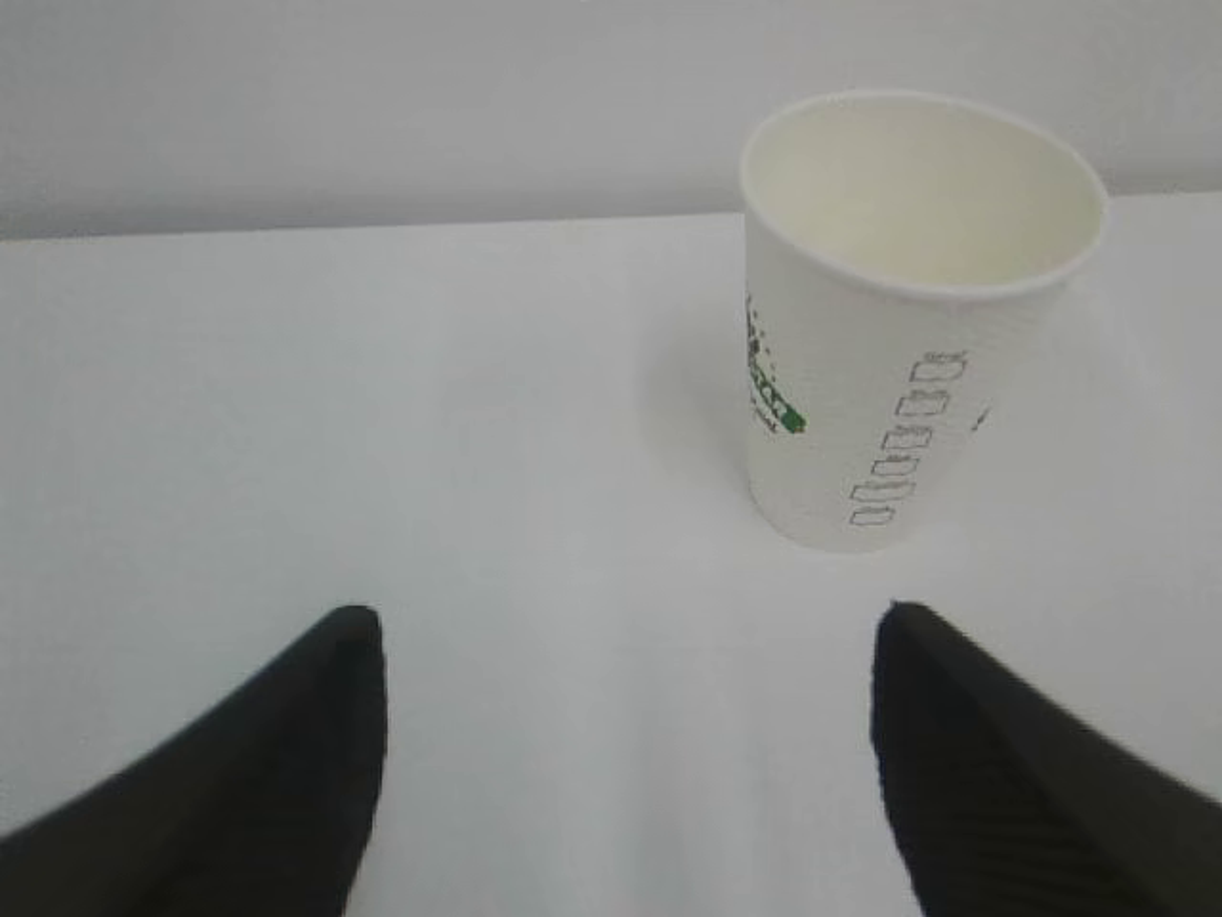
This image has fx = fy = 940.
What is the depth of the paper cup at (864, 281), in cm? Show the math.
True size ~ 11.6 cm
Edges: (749, 460), (980, 105)
Size in pixels = sqrt((980 - 749)**2 + (460 - 105)**2) = 424 px
Depth = focal length * true size / size in pixels = 940 * 11.6 / 424 = 25.7 cm
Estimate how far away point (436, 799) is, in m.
0.239
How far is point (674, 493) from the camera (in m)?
0.310
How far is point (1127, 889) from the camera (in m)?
0.066
